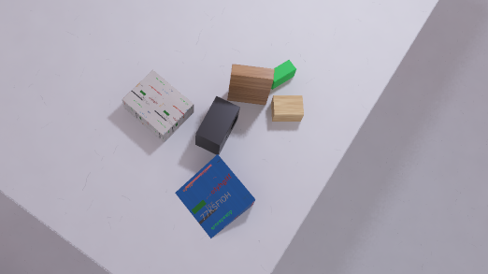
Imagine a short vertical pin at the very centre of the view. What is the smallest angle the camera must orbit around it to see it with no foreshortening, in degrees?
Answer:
70
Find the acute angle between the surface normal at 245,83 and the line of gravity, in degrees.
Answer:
90
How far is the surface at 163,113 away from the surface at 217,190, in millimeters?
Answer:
176
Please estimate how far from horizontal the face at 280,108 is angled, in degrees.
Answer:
0
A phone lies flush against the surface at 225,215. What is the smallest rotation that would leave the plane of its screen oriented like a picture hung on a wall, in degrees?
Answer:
68
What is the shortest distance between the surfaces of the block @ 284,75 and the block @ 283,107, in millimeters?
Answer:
27
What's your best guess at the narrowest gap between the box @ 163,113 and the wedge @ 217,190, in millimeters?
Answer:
90
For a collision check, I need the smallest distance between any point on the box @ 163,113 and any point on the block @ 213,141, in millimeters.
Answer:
33
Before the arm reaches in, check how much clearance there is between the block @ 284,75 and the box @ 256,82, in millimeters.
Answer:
16
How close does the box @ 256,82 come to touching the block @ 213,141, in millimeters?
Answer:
26
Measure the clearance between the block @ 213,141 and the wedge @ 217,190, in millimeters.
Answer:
10
